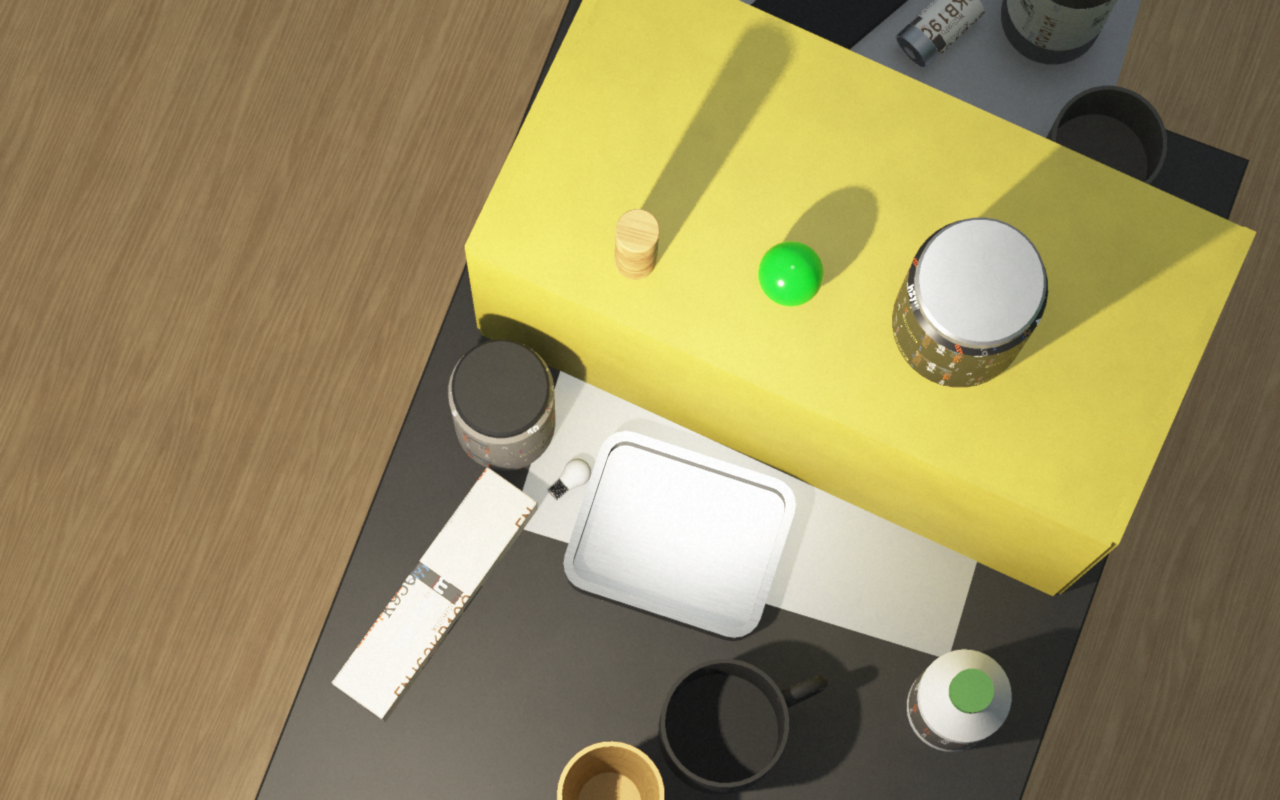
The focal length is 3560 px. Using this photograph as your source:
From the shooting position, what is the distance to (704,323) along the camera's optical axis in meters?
2.32

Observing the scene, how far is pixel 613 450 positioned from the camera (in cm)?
259.2

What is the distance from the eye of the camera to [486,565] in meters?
2.54

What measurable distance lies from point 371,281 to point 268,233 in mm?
110

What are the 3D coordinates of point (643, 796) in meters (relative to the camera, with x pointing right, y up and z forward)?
(0.002, -0.282, 2.532)

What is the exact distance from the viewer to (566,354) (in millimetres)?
2526

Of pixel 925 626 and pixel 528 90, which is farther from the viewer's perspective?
pixel 528 90

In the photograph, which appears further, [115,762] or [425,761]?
[115,762]

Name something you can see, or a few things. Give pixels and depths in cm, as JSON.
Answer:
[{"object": "battery", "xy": [937, 29], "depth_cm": 261.9}, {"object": "cylinder", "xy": [636, 244], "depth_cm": 223.9}]

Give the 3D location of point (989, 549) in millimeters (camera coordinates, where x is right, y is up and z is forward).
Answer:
(247, -106, 2515)

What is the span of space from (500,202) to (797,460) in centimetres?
32.4

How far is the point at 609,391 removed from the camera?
8.513ft

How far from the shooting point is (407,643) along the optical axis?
8.303ft

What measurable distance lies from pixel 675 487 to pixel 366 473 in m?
0.85

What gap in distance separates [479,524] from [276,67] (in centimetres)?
102.8

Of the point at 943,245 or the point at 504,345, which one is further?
the point at 504,345

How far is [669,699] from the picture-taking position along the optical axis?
2.48 meters

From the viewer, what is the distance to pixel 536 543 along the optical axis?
258.4cm
